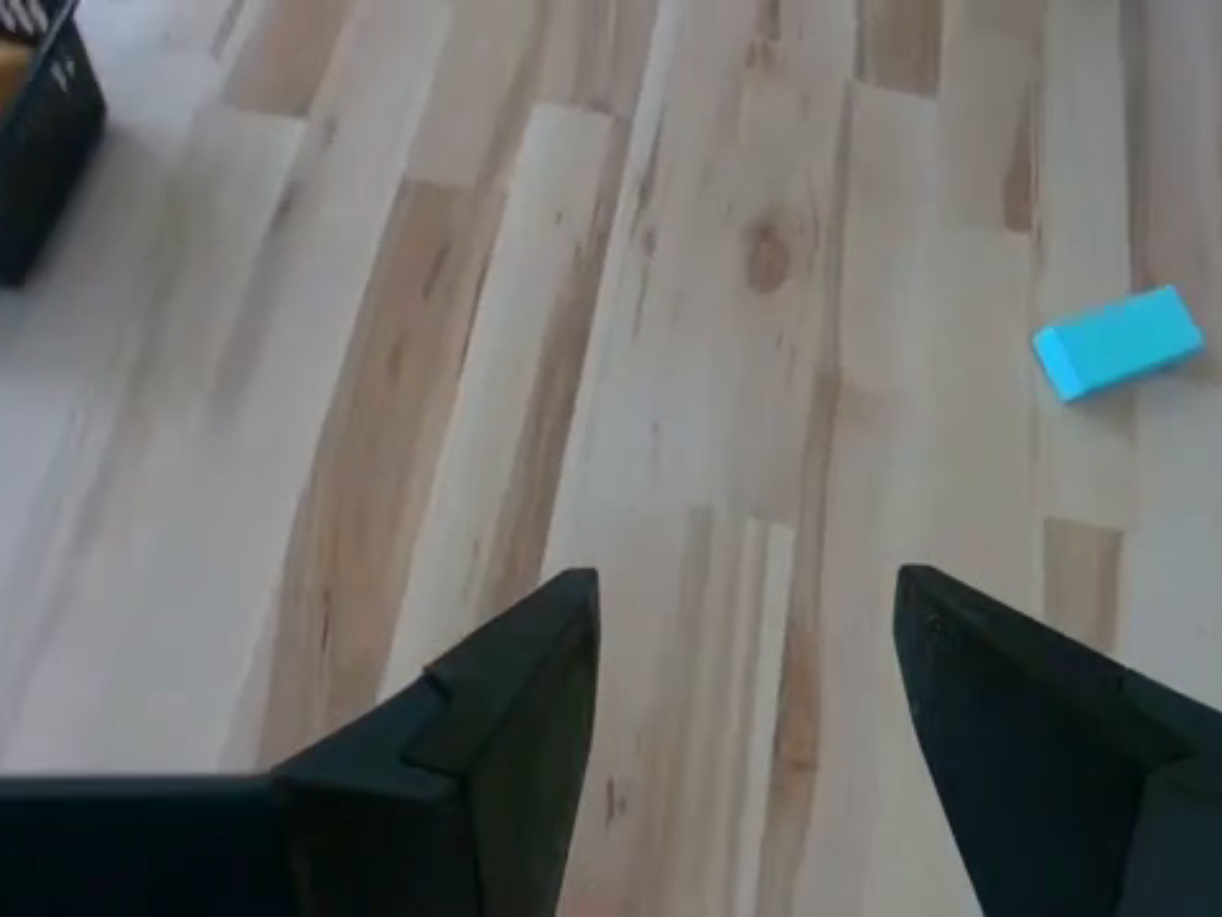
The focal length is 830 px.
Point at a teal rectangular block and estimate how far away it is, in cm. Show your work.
Location: (1139, 334)
Edge pixels: (1046, 368), (1190, 317)
Span in pixels = sqrt((1190 - 1046)^2 + (368 - 317)^2) = 153 px
Actual span: about 6.4 cm
Distance from the camera = focal length * actual span / span in pixels = 830 * 6.4 / 153 = 34.7 cm
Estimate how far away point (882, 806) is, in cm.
27.7
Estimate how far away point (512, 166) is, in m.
0.343
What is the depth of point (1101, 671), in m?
0.075
